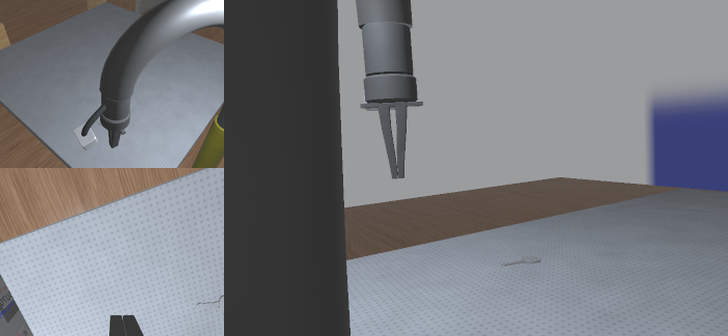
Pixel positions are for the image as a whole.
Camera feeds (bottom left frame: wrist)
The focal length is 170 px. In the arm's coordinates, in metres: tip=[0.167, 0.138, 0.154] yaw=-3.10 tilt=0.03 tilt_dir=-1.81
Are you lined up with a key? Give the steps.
Key: pixel (221, 303)
Going straight down, the gripper lands at: (109, 270)
Gap right in the image ≈ 0.171 m
Gap up in the image ≈ -0.052 m
Image right, in the arm's axes = (cos(yaw), sin(yaw)) = (cos(-3.10), sin(-3.10)) = (-0.999, -0.042)
Image up, in the arm's axes = (-sin(yaw), cos(yaw)) = (0.042, -0.999)
Move = gap right · image right + gap up · image up = 0.171 · (-0.999, -0.042) + (-0.052) · (0.042, -0.999) = (-0.173, 0.045) m
New position = tip + move = (0.167, 0.138) + (-0.173, 0.045) = (-0.006, 0.183) m
Distance to move = √((-0.173)² + 0.045²) = 0.179 m
Lined up (within 0.02 m)? 0.179 ≥ 0.02, so no
